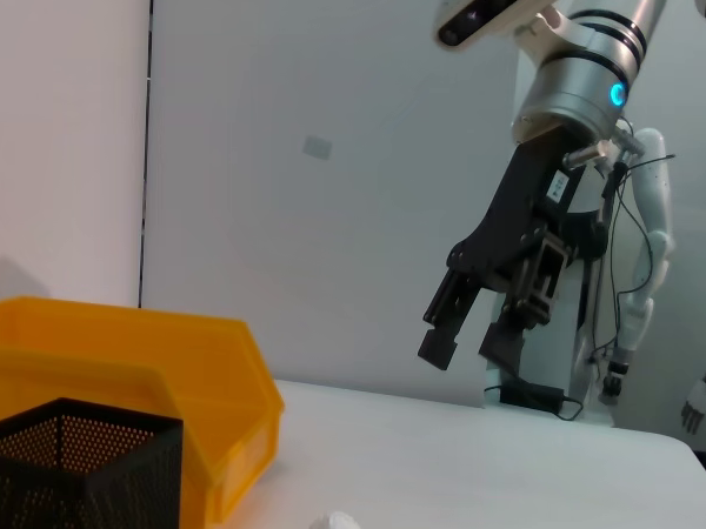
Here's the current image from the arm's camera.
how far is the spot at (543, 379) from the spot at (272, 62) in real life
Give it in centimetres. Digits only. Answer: 195.9
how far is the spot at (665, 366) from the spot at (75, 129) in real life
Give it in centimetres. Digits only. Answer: 257.0
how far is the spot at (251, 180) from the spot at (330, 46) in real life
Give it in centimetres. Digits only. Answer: 16.6
